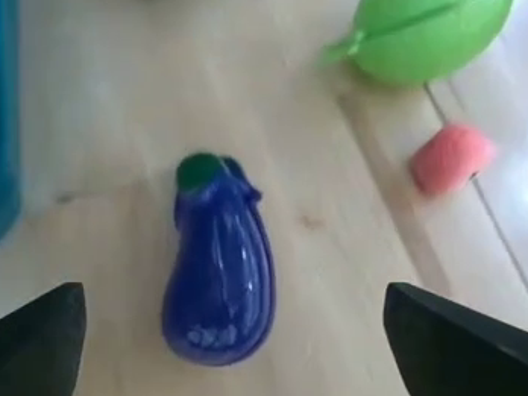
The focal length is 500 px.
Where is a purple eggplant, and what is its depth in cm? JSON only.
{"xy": [217, 282], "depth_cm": 14.9}
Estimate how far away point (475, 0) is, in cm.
17.9
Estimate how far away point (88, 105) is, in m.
0.19
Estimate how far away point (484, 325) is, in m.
0.08
